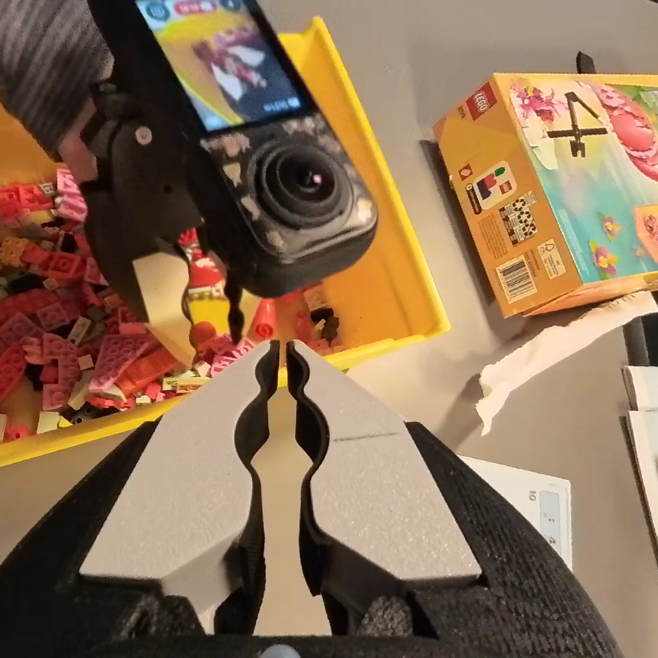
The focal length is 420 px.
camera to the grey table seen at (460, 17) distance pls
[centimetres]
52
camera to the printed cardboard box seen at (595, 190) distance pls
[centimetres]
38
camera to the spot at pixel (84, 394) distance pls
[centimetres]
24
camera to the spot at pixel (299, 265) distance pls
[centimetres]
12
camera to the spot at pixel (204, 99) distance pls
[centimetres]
12
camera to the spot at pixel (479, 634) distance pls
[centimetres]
5
